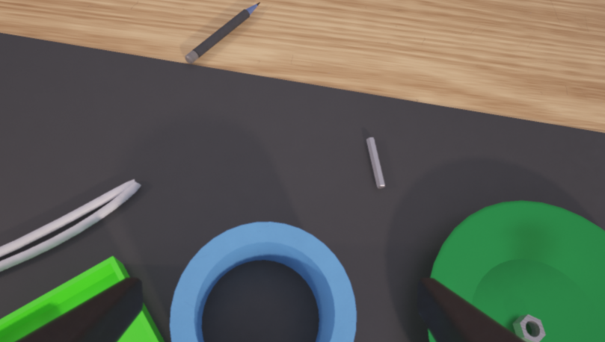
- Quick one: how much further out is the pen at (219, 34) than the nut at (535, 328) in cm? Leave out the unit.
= 7.1
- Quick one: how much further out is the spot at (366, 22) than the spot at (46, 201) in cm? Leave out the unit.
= 11.8
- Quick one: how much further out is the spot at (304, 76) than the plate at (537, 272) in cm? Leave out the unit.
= 5.3
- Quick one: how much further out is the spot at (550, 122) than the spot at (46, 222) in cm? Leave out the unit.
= 10.3
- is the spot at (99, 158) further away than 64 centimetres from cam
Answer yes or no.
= no
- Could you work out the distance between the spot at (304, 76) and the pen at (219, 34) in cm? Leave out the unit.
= 8.2
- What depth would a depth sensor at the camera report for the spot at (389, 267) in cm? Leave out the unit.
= 28.6
